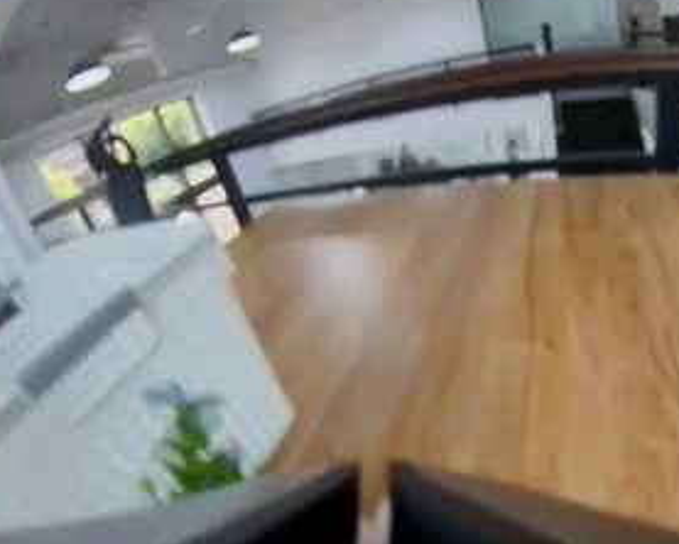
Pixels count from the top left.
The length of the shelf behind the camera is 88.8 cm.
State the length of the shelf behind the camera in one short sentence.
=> The shelf behind the camera is 88.8 cm long.
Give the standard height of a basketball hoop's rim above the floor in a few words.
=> 10 feet (about 3.05 m)
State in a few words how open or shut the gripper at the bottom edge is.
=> Almost shut
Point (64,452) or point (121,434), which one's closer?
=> point (64,452)
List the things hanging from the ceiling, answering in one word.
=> Lamps
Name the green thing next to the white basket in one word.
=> Plant
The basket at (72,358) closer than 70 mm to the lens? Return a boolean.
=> false
